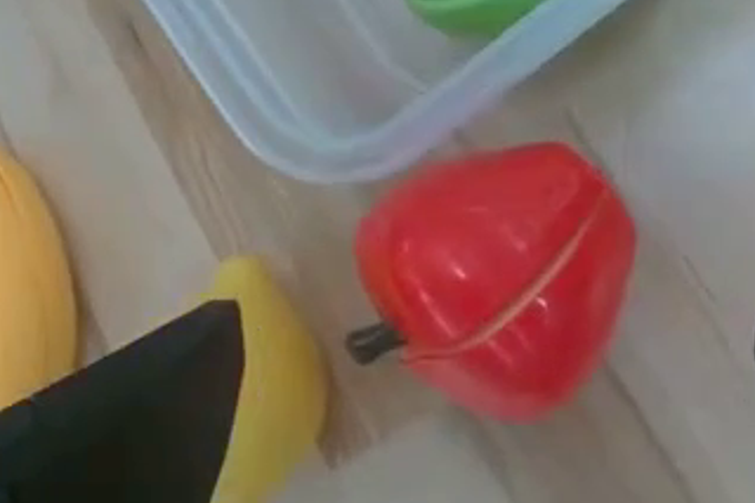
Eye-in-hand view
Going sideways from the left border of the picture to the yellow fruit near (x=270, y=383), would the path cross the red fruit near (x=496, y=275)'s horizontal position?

no

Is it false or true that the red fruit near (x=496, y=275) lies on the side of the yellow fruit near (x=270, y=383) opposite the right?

false

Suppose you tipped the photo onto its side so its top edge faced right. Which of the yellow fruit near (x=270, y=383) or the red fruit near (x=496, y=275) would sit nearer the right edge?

the red fruit

